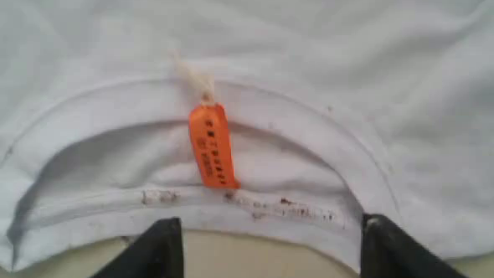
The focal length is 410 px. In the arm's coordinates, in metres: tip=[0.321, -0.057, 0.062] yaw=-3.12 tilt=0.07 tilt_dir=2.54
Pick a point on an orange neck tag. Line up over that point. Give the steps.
Orange neck tag: at (214, 146)
Spot straight below the gripper: (260, 138)
Error right in the picture ~ -0.020 m
Error up in the picture ~ 0.003 m
Picture right, in the arm's axes = (cos(yaw), sin(yaw)) = (cos(-3.12), sin(-3.12)) = (-1.000, -0.022)
Picture up, in the arm's axes = (-sin(yaw), cos(yaw)) = (0.022, -1.000)
Move = error right * picture right + error up * picture up = -0.020 * (-1.000, -0.022) + 0.003 * (0.022, -1.000) = (0.020, -0.003) m
New position = tip + move = (0.321, -0.057) + (0.020, -0.003) = (0.341, -0.060) m
Distance to move = sqrt(0.020**2 + (-0.003)**2) = 0.02022 m
Already lined up (within 0.02 m)? 0.02022 >= 0.02, so no
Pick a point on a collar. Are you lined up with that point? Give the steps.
Collar: at (251, 205)
Spot straight below the gripper: (260, 138)
Error right in the picture ~ -0.005 m
Error up in the picture ~ -0.035 m
Picture right, in the arm's axes = (cos(yaw), sin(yaw)) = (cos(-3.12), sin(-3.12)) = (-1.000, -0.022)
Picture up, in the arm's axes = (-sin(yaw), cos(yaw)) = (0.022, -1.000)
Move = error right * picture right + error up * picture up = -0.005 * (-1.000, -0.022) + (-0.035) * (0.022, -1.000) = (0.004, 0.035) m
New position = tip + move = (0.321, -0.057) + (0.004, 0.035) = (0.325, -0.022) m
Distance to move = sqrt(0.004**2 + 0.035**2) = 0.035 m
Lined up (within 0.02 m)? 0.035 >= 0.02, so no
